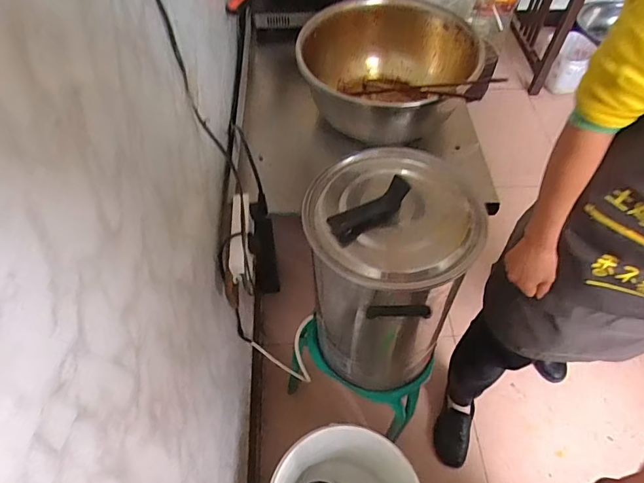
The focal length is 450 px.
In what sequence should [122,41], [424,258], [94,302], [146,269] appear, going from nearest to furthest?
[94,302]
[122,41]
[146,269]
[424,258]

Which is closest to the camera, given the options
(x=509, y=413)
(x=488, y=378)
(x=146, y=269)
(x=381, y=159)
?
(x=146, y=269)

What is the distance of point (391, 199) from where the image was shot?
0.60 metres

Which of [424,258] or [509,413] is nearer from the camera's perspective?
[424,258]

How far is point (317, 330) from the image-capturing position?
3.059 feet

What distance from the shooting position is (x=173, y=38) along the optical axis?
1.945 ft

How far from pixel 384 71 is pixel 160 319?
0.88 meters

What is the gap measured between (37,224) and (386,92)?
0.85m

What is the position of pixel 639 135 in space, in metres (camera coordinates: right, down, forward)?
(0.396, -0.132, 0.562)

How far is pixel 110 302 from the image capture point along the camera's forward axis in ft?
1.29

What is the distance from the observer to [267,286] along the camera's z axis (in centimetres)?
149.7

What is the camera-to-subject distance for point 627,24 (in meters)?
0.49

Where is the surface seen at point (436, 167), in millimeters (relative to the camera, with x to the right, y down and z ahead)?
(174, -112, 685)

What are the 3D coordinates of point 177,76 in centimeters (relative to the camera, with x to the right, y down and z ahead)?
(-20.0, -22.8, 62.5)

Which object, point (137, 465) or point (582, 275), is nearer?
point (137, 465)

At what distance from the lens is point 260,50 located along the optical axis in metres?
1.31

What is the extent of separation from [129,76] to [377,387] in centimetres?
68.0

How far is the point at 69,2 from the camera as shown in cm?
34.2

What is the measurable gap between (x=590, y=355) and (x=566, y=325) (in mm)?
115

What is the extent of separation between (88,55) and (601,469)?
1.45m

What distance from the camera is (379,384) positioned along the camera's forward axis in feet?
2.82

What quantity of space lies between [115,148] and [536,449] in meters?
1.32

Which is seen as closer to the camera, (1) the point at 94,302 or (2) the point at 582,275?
(1) the point at 94,302
